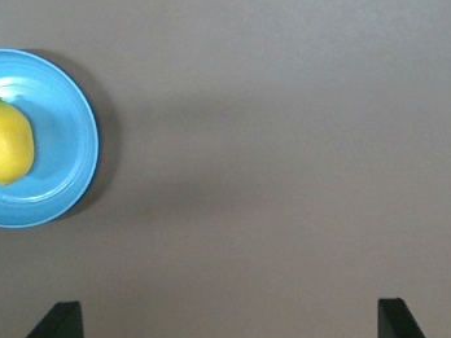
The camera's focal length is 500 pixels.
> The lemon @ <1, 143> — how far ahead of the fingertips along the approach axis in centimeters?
34.5 centimetres.
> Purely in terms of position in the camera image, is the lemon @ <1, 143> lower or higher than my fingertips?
Higher.
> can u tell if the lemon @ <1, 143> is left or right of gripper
Left.
